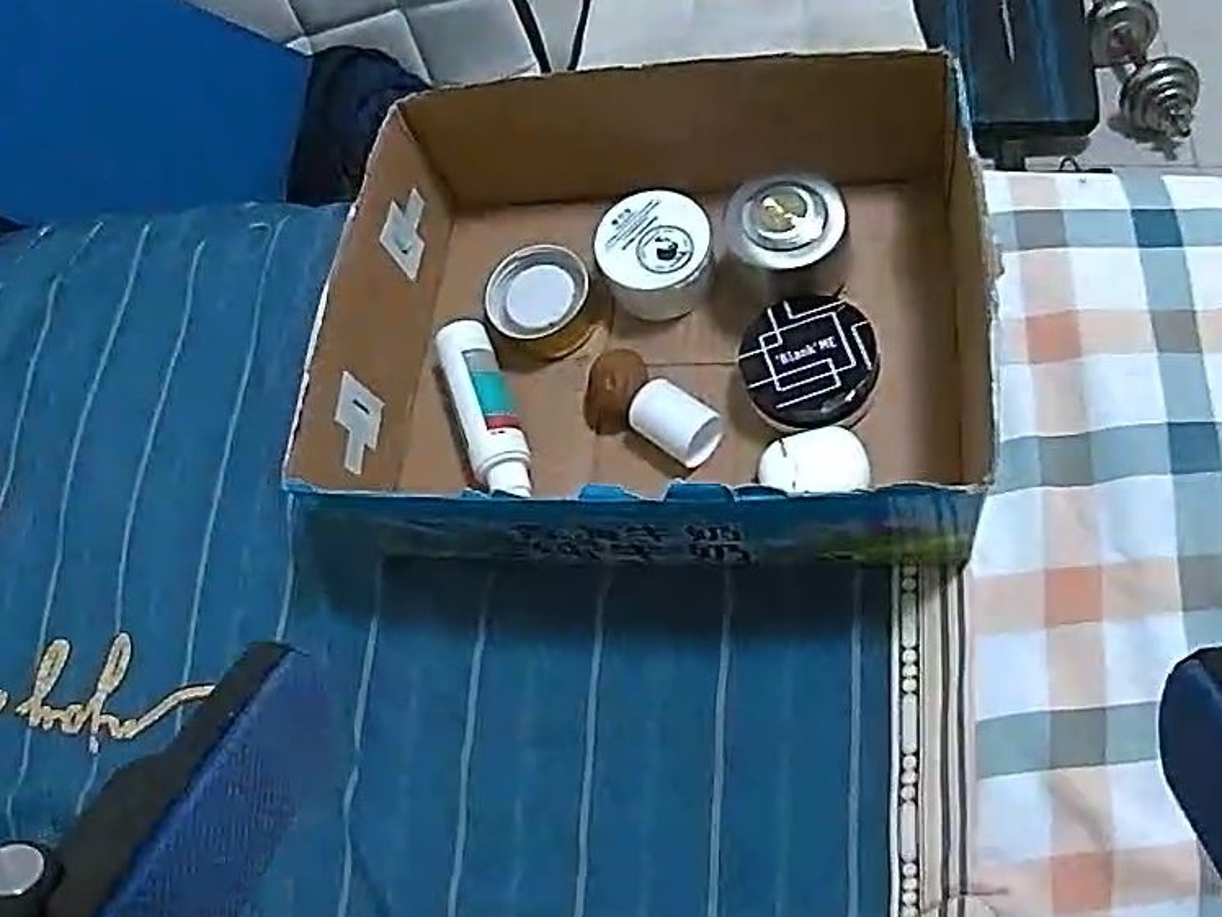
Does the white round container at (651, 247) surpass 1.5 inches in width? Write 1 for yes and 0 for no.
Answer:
1
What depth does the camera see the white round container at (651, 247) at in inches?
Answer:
22.1 inches
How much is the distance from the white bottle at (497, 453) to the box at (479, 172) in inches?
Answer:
7.6 inches
